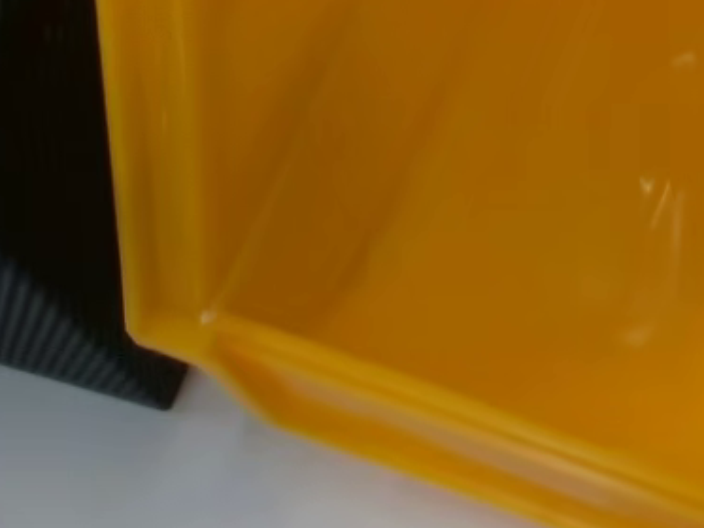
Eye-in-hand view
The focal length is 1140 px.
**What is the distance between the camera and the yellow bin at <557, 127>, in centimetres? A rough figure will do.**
26 centimetres

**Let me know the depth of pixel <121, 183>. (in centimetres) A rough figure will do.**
17 centimetres

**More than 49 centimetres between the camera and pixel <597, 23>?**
no

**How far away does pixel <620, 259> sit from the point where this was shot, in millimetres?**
245 millimetres

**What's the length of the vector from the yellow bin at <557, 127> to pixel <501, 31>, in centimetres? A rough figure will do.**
3 centimetres

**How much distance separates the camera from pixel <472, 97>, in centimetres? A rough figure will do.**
27 centimetres

